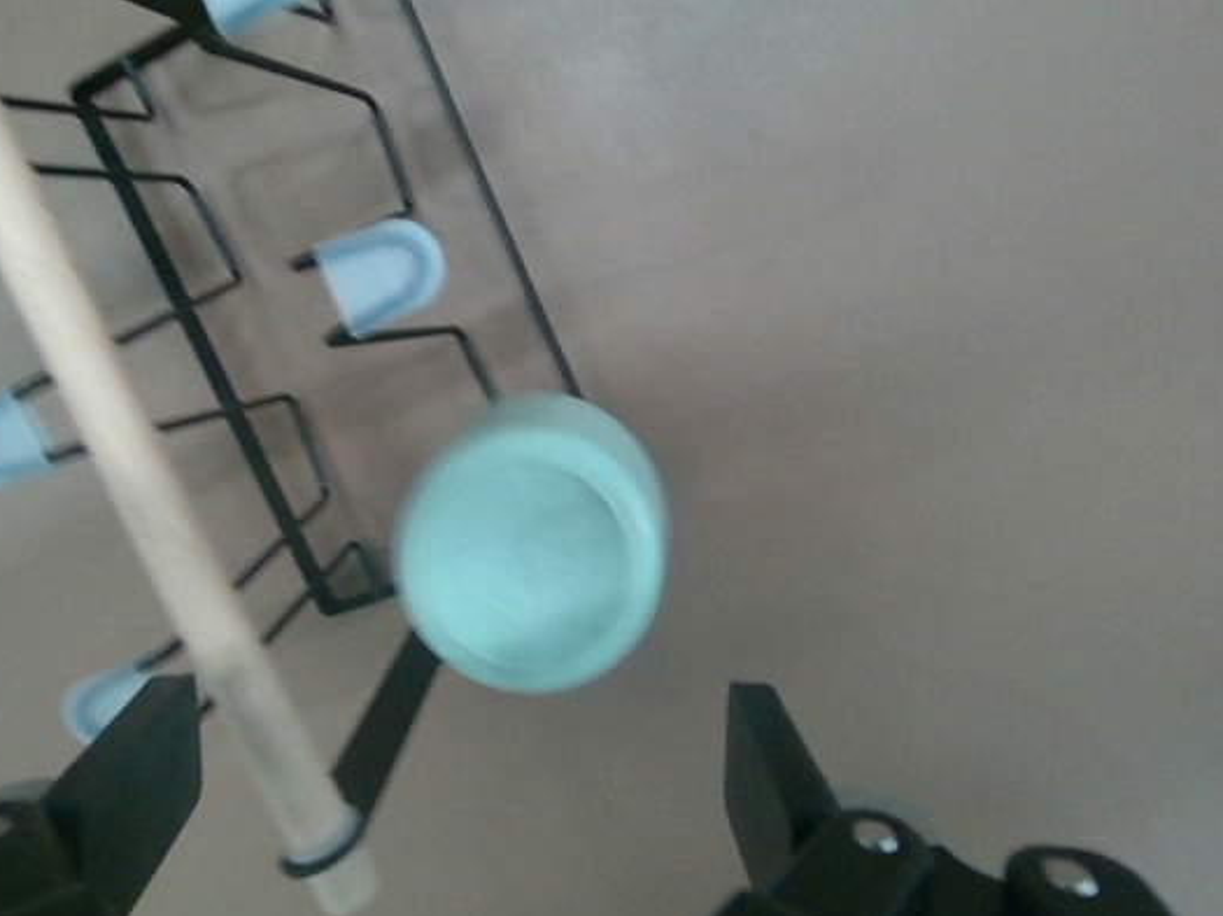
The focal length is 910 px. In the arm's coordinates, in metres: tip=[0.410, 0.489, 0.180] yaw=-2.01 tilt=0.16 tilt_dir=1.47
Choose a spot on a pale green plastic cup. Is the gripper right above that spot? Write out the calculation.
Pale green plastic cup: at (529, 544)
Spot straight below the gripper: (508, 606)
Error right in the picture ~ 0.005 m
Error up in the picture ~ 0.015 m
Picture right, in the arm's axes = (cos(yaw), sin(yaw)) = (cos(-2.01), sin(-2.01)) = (-0.425, -0.905)
Picture up, in the arm's axes = (-sin(yaw), cos(yaw)) = (0.905, -0.425)
Move = error right * picture right + error up * picture up = 0.005 * (-0.425, -0.905) + 0.015 * (0.905, -0.425) = (0.011, -0.011) m
Goal = tip + move = (0.410, 0.489) + (0.011, -0.011) = (0.421, 0.478) m
Distance to move = sqrt(0.011**2 + (-0.011)**2) = 0.016 m
Lined up (within 0.02 m)? 0.016 < 0.02, so yes
